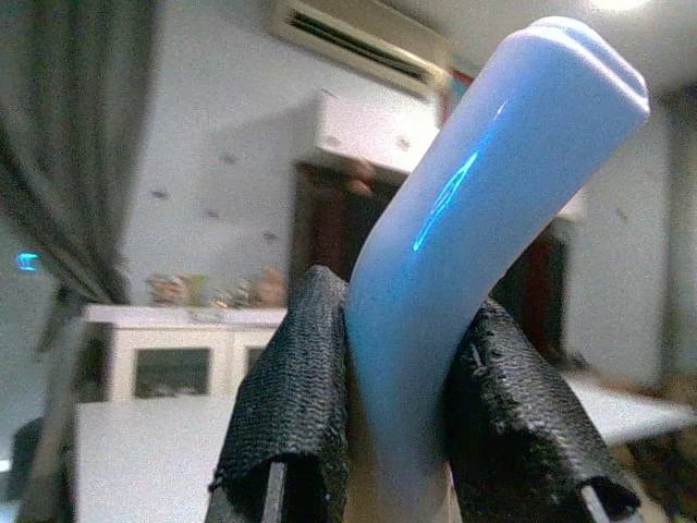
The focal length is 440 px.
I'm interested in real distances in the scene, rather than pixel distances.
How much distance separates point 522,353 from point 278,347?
0.122 feet

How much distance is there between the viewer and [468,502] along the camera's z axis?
6.5cm

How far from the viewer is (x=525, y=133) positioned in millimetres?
67

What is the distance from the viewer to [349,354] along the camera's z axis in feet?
0.232

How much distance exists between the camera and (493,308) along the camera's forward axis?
0.077 m

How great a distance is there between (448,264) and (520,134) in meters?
0.023

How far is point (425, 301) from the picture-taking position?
0.069 m

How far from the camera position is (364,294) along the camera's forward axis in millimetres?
71

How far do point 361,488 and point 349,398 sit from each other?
16 millimetres

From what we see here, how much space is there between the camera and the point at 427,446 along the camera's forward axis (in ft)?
0.241

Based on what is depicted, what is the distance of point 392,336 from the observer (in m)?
0.069

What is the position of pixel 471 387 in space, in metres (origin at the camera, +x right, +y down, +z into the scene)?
(0.018, 0.019, 0.066)

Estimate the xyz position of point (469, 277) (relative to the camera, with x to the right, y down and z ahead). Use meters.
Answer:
(0.018, 0.003, 0.068)

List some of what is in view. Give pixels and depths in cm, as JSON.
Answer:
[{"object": "blue dustpan handle", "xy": [478, 207], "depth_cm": 6.7}]

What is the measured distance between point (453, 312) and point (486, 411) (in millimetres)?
16
